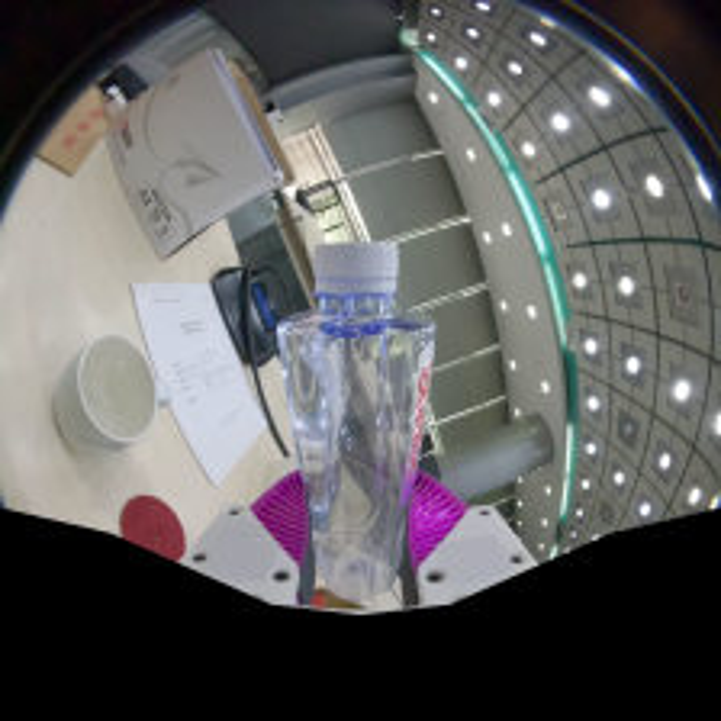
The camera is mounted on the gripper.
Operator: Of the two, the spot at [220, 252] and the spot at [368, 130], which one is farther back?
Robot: the spot at [368, 130]
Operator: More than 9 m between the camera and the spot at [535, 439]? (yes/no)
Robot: no
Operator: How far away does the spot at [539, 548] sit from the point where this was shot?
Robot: 4.94 m
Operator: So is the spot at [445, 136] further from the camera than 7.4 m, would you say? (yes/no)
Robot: no
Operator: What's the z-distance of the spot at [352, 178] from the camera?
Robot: 4.18 m
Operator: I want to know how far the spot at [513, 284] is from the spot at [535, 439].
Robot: 2.58 m
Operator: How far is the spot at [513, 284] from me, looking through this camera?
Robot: 3.87 m
